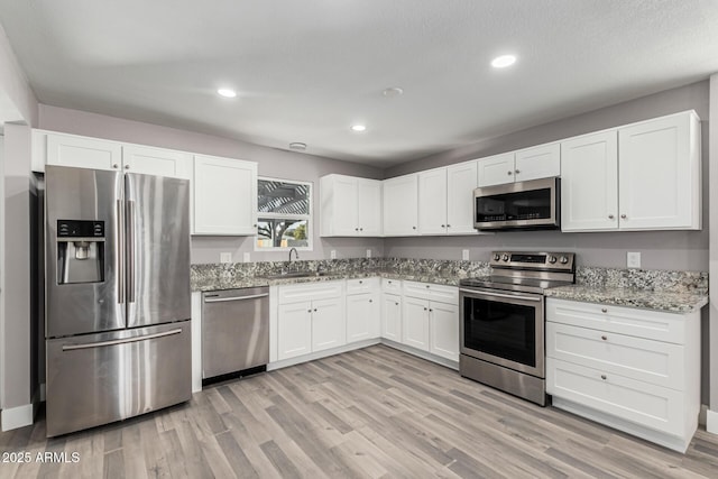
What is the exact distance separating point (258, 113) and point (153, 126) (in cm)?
118

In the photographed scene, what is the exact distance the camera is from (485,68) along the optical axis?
93.2 inches

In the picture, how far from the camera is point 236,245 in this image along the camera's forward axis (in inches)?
155

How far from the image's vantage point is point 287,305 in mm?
3648

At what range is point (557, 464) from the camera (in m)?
2.03

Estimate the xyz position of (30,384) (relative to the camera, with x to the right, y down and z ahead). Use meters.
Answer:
(-2.45, 1.08, 2.55)

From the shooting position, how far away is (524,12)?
1780 mm

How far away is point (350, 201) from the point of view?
4633mm

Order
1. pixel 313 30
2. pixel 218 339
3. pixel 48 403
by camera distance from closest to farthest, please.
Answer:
pixel 313 30
pixel 48 403
pixel 218 339

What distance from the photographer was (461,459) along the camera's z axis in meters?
2.11

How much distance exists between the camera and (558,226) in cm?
301

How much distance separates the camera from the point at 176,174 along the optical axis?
10.7ft

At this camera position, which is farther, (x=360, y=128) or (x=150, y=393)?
(x=360, y=128)

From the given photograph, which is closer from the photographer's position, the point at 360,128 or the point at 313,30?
the point at 313,30

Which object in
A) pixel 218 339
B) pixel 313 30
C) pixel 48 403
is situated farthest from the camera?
pixel 218 339

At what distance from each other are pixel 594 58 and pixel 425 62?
1.09 metres

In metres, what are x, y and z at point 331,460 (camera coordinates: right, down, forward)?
(-0.17, 1.36, 2.11)

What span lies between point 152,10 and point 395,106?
187cm

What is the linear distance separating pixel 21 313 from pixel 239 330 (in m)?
1.59

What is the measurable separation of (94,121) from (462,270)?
413 centimetres

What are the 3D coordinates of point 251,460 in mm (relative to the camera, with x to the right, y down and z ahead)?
(-662, 1367, 2111)

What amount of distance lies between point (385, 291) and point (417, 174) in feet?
5.10

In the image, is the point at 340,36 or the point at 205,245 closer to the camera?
the point at 340,36
